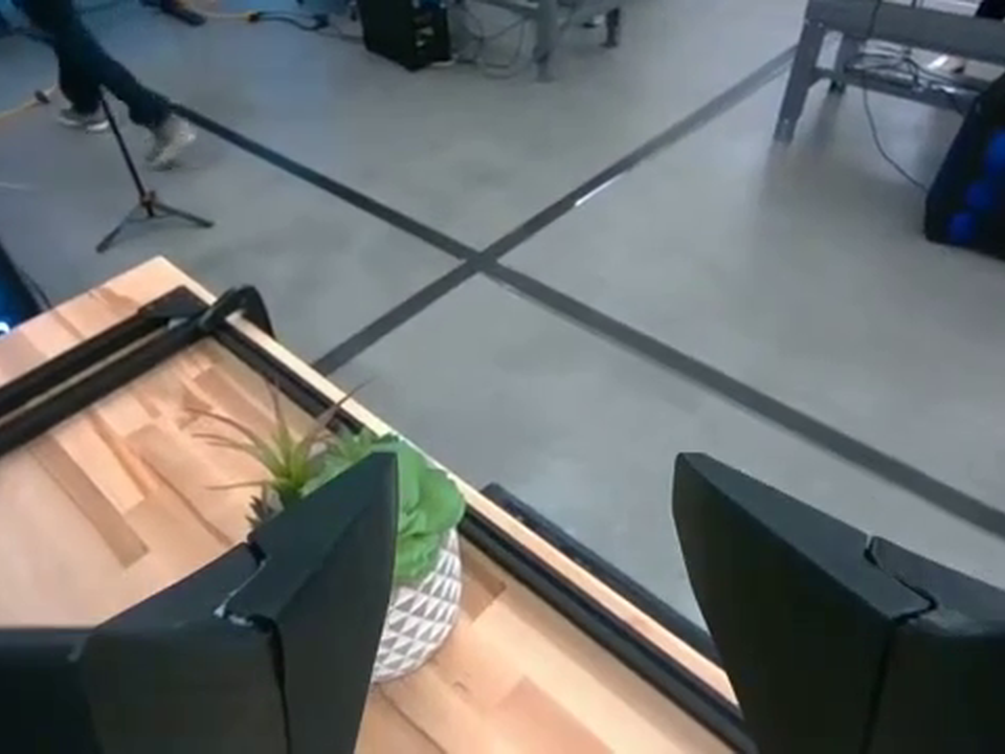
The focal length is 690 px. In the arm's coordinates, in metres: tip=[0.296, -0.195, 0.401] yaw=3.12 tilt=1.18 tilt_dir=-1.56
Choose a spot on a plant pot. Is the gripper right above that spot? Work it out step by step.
Plant pot: at (421, 606)
Spot straight below the gripper: below the image
Gap right in the image ≈ -0.076 m
Gap up in the image ≈ 0.154 m
Image right, in the arm's axes = (cos(yaw), sin(yaw)) = (cos(3.12), sin(3.12)) = (-1.000, 0.022)
Image up, in the arm's axes = (-sin(yaw), cos(yaw)) = (-0.022, -1.000)
Move = gap right * image right + gap up * image up = -0.076 * (-1.000, 0.022) + 0.154 * (-0.022, -1.000) = (0.073, -0.156) m
New position = tip + move = (0.296, -0.195) + (0.073, -0.156) = (0.369, -0.351) m
Length of the move = sqrt(0.073^2 + (-0.156)^2) = 0.172 m
Lined up (within 0.02 m)? 0.172 >= 0.02, so no
